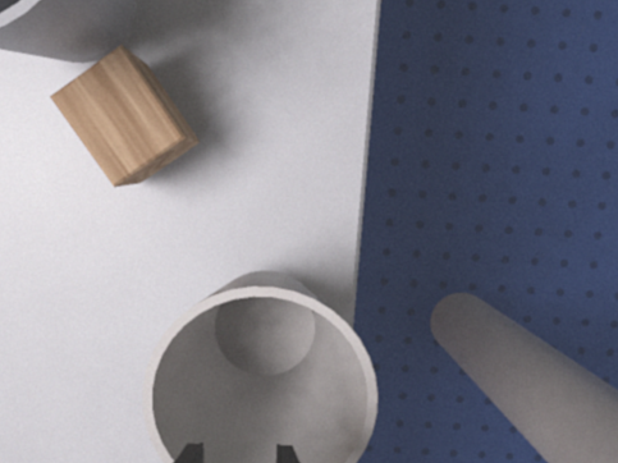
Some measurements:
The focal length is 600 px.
### The cup at (260, 389) — depth? Tell me briefly.
The camera is 25.9 cm from the cup at (260, 389).

### If I'm looking through this camera, how far away is the block at (124, 118)? Tell me briefly.
Roughly 21.6 cm from the viewpoint.

### Could you estimate how far the spot at pixel (77, 204) is from the camera? Tell me briefly.
Somewhere near 26.3 cm.

### Report the depth value at the spot at pixel (213, 90). Tell me briefly.
I'd say 26.0 cm.

### The spot at pixel (549, 37) farther than the spot at pixel (204, 360) by? Tell me briefly.
Roughly 63.1 cm.

### Can you tell if the spot at pixel (396, 42) is closer to the camera than the spot at pixel (113, 398)?
no

### Camera-to-spot at pixel (543, 97) range? Tell me briefly.
Maybe 88.5 cm.

